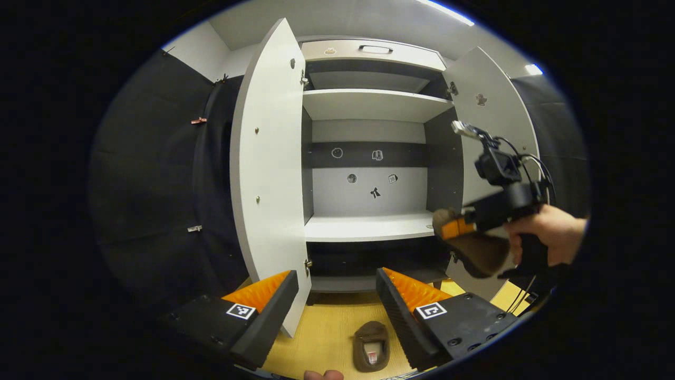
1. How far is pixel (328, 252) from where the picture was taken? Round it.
Roughly 68 cm.
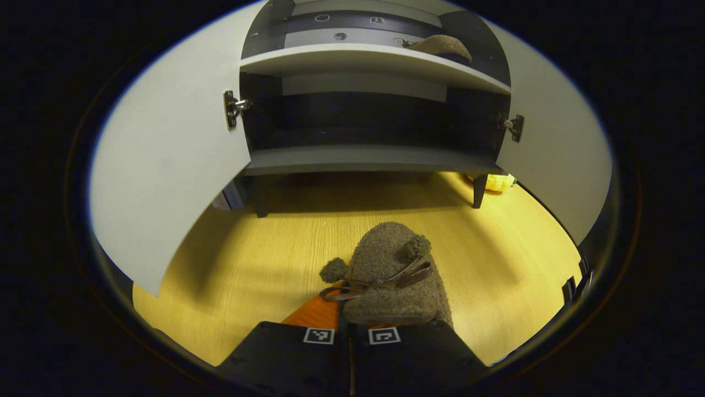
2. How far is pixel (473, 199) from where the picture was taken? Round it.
Roughly 34 cm.
